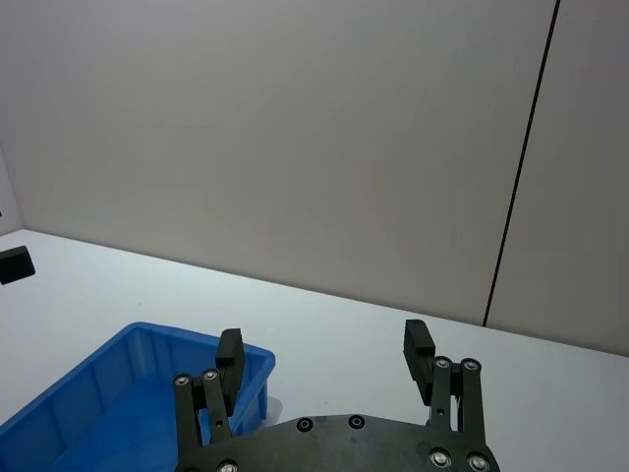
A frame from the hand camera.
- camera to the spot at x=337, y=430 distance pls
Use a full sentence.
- From the viewpoint of this photo, the spot at x=337, y=430 is 4.0 inches away.
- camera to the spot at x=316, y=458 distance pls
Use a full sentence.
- From the viewpoint of this photo, the spot at x=316, y=458 is 3.7 inches away.
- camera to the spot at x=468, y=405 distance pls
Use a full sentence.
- From the viewpoint of this photo, the spot at x=468, y=405 is 5.0 inches away.
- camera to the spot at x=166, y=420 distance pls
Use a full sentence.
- From the viewpoint of this photo, the spot at x=166, y=420 is 15.5 inches away.
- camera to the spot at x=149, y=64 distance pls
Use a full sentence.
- From the viewpoint of this photo, the spot at x=149, y=64 is 23.0 inches away.
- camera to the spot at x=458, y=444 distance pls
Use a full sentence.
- From the viewpoint of this photo, the spot at x=458, y=444 is 3.8 inches away.
